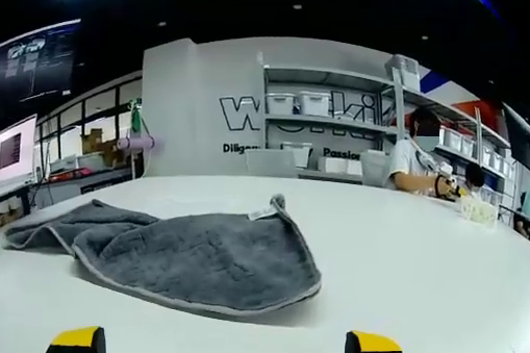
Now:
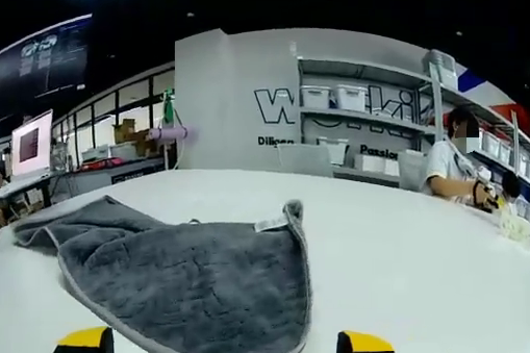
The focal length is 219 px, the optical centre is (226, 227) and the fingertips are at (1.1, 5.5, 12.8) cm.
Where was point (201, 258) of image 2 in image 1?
[215, 240]
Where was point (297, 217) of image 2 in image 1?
[281, 207]
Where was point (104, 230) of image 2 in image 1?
[112, 225]
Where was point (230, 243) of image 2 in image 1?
[234, 228]
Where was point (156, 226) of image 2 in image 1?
[160, 219]
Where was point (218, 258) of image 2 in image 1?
[228, 240]
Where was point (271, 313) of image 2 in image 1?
[284, 274]
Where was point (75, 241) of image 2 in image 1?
[89, 233]
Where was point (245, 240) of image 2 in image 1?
[244, 226]
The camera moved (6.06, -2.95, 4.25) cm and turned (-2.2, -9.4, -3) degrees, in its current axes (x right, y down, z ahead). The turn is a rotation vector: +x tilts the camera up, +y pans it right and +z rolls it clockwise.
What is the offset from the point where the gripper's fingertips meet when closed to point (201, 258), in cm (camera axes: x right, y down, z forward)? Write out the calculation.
In image 1: (215, 240)
Lens distortion: small
Corrected for the turn = (215, 240) rotated by (2.2, 9.4, 3) degrees = (251, 232)
Parallax in x = 251 - 201 = 50 px
Pixels from centre = 251 - 226 = 25 px
Depth = (focal length · move right - pixels from centre · move ahead) / parallax = (219 · 6.06 - 25 · 4.25) / 50 = (1327.14 - 106.25) / 50 = 1220.89 / 50 = 24.4 cm
Right of the camera = (x - centre x) · depth / focal length = (201 - 226) · 24.4 / 219 = -2.8 cm
Down from the camera = (y - centre y) · depth / focal length = (258 - 227) · 24.4 / 219 = 3.5 cm
From the fingertips = (right, down, depth) - fingertips = (-2.8, 3.5, 24.4) - (1.1, 5.5, 12.8) = (-3.9, -2.0, 11.6) cm
Is that point where the fingertips would close? no
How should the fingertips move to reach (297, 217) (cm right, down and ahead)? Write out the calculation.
In image 1: (281, 207)
Lens distortion: small
Corrected for the turn = (281, 207) rotated by (2.2, 9.4, 3) degrees = (323, 201)
Parallax in x = 323 - 297 = 26 px
Pixels from centre = 323 - 226 = 97 px
Depth = (focal length · move right - pixels from centre · move ahead) / parallax = (219 · 6.06 - 97 · 4.25) / 26 = (1327.14 - 412.25) / 26 = 914.89 / 26 = 35.2 cm
Right of the camera ≈ 11.8 cm
Down from the camera ≈ -1.7 cm
From the fingertips = (right, down, depth) - fingertips = (11.8, -1.7, 35.2) - (1.1, 5.5, 12.8) = (10.7, -7.2, 22.4) cm
Is that point where the fingertips would close? no
